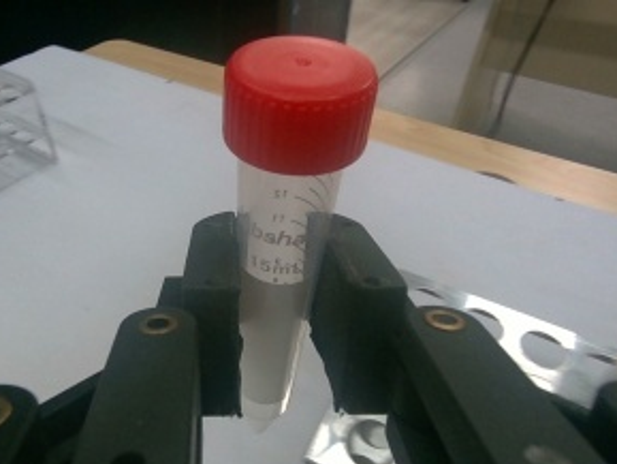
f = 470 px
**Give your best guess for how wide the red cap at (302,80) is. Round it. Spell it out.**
Two centimetres.

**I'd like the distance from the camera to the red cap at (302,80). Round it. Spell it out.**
Six centimetres.

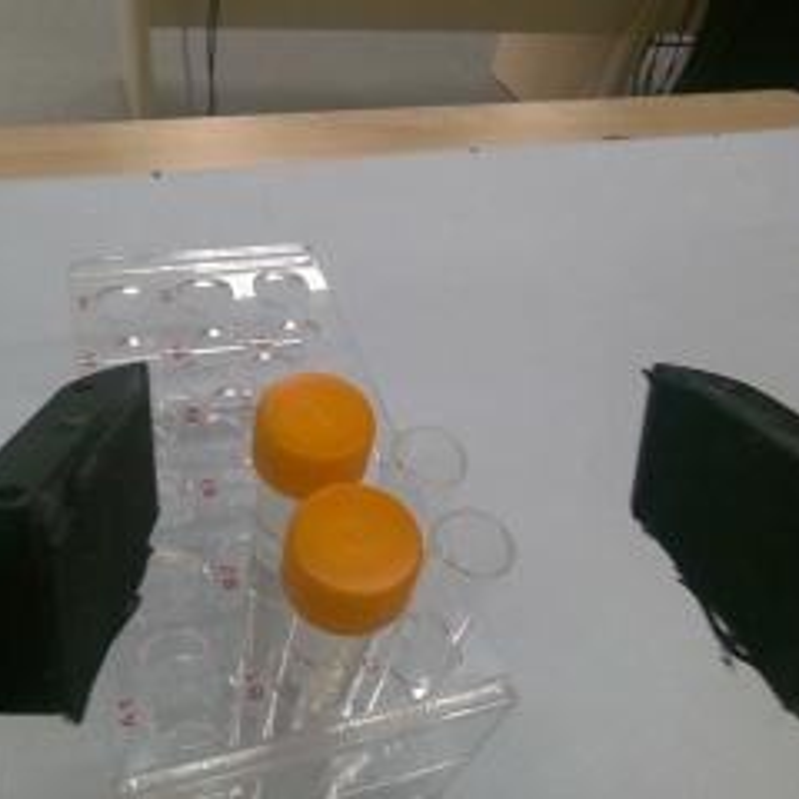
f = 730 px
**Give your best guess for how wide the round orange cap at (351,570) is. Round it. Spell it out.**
Two centimetres.

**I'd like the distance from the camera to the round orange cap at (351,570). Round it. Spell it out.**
Ten centimetres.

